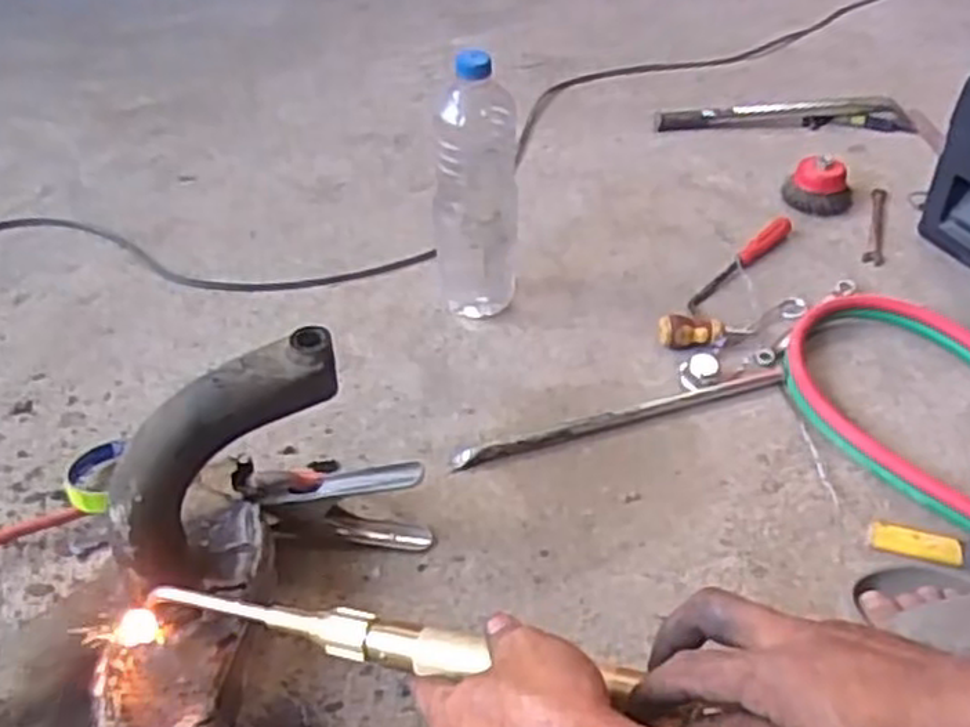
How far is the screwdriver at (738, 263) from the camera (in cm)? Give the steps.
Edge pixels: (686, 307), (790, 220)
Actual size across the view ≈ 14.8 cm
Size in the image = sqrt((790 - 686)^2 + (307 - 220)^2) = 136 px
Focal length ≈ 930 px
Depth = focal length * actual size / size in the image = 930 * 14.8 / 136 = 101.2 cm
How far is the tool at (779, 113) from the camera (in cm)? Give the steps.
Edge pixels: (656, 114), (907, 113)
Actual size across the view ≈ 34.2 cm
Size in the image = sqrt((907 - 656)^2 + (114 - 113)^2) = 251 px
Depth = focal length * actual size / size in the image = 930 * 34.2 / 251 = 126.7 cm
